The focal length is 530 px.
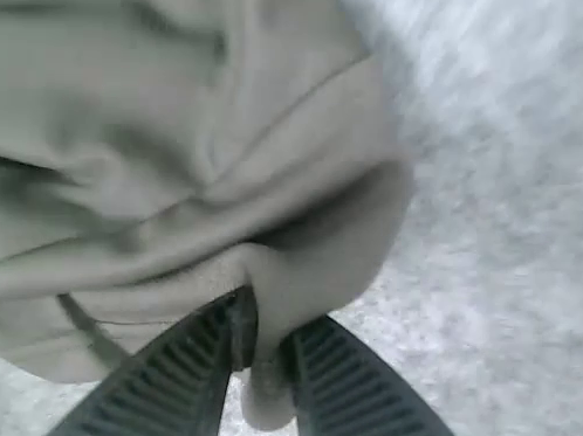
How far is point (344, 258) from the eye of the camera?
14.1cm

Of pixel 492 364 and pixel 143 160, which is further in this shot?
pixel 492 364

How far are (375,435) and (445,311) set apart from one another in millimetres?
84

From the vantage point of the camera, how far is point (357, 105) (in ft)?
0.426

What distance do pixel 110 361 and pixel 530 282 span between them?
5.09 inches

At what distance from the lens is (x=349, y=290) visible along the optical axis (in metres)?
0.149

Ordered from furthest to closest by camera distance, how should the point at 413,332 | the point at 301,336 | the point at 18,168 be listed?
the point at 413,332
the point at 18,168
the point at 301,336

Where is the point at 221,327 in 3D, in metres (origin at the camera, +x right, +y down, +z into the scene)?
(-0.016, 0.025, 0.118)

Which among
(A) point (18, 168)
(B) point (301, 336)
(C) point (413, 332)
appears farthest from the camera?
(C) point (413, 332)

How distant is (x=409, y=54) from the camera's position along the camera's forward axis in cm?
13.3

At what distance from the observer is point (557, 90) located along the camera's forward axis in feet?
0.445

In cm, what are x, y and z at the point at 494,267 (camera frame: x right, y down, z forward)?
(6.1, 1.5, 15.7)

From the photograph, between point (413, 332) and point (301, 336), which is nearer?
point (301, 336)

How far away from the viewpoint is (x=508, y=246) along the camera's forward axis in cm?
15.4

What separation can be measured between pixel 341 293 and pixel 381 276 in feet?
0.058

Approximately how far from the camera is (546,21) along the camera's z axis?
0.423 ft

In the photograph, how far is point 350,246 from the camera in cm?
14.1

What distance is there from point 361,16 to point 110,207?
0.081 meters

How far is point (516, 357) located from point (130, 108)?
5.44 inches

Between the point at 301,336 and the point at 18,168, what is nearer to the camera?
the point at 301,336

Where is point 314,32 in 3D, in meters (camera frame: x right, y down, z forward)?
(0.005, -0.044, 0.124)

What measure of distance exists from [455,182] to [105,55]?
0.316ft

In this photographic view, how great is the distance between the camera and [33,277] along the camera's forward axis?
146 mm
